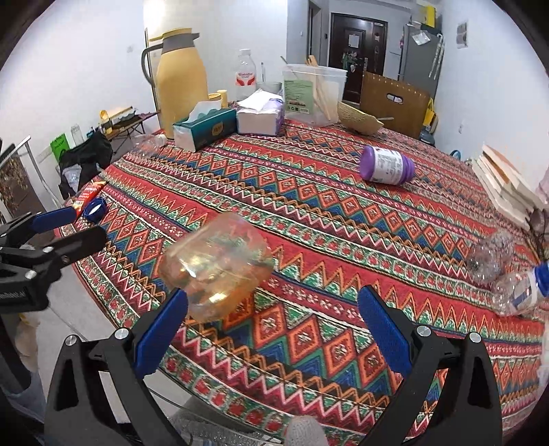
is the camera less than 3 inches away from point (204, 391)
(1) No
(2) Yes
1

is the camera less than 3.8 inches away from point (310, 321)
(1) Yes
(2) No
2

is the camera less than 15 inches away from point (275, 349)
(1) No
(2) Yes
2

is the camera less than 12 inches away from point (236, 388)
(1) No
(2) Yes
2

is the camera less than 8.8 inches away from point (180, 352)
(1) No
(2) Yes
2

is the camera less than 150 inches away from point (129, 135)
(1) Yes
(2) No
1

